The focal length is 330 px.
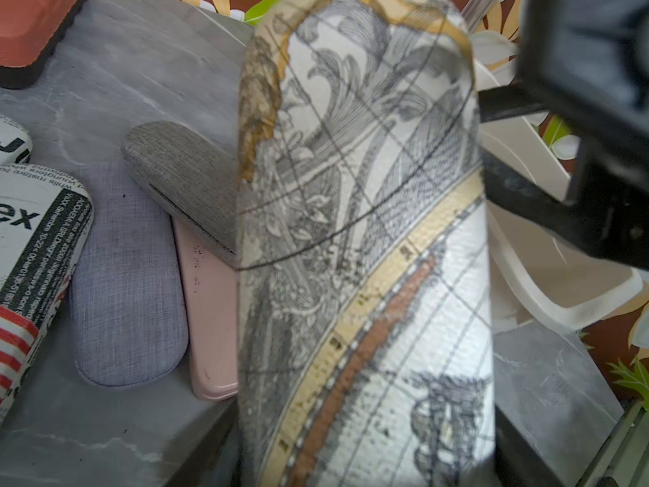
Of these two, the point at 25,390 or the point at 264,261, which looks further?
the point at 25,390

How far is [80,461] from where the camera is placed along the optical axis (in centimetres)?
21.2

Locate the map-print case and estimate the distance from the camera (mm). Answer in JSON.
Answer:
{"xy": [361, 240], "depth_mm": 69}

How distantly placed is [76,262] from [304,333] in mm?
216

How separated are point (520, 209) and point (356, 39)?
86 mm

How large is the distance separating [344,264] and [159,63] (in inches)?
16.91

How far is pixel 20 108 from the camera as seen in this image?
300 millimetres

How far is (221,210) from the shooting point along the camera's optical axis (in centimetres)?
25.3

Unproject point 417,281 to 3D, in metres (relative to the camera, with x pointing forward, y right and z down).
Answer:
(0.067, 0.019, 0.007)

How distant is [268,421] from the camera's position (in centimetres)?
7.4

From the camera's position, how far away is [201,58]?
1.437 ft

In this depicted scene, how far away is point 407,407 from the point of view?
6.7 centimetres

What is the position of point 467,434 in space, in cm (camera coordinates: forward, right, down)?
(6.7, 2.9, 3.6)

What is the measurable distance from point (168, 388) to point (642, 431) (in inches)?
25.43

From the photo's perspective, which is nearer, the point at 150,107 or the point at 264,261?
the point at 264,261

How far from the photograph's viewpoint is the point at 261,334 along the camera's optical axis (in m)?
0.075

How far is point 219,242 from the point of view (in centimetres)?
25.7

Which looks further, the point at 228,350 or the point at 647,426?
the point at 647,426
